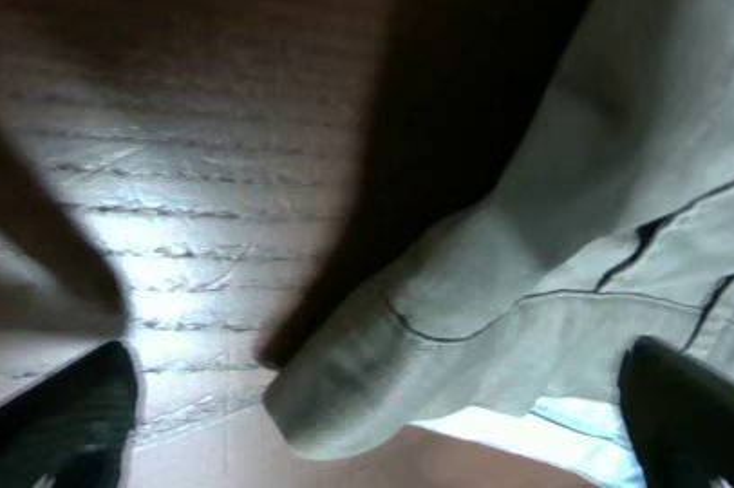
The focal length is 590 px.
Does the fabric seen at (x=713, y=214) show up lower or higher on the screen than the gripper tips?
higher
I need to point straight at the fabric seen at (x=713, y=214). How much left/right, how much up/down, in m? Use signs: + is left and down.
-0.074, -0.006
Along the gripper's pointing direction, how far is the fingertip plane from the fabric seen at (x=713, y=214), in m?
0.039
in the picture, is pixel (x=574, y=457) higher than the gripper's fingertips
no
